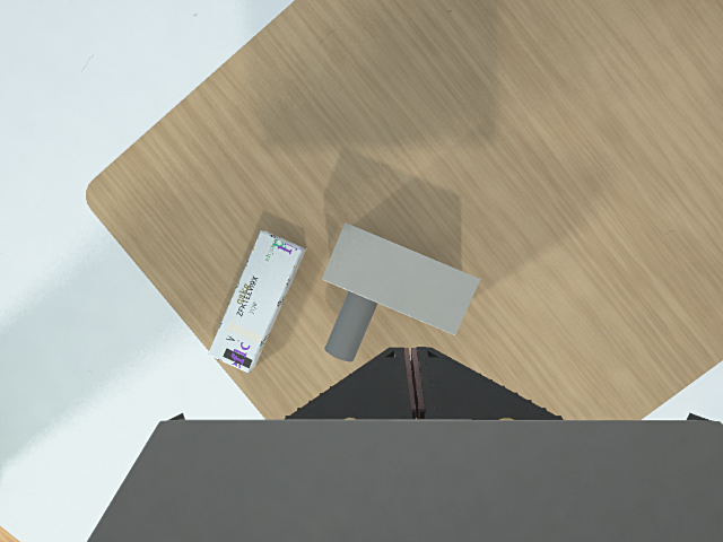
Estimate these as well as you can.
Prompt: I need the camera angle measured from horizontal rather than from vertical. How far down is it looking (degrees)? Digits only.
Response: 86

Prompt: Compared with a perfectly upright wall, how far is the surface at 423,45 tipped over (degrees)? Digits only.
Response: 90

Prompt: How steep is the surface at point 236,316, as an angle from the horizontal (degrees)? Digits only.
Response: 0

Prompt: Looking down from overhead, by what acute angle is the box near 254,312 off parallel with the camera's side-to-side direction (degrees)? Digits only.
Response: 66

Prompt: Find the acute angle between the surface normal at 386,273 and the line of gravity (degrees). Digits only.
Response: 0

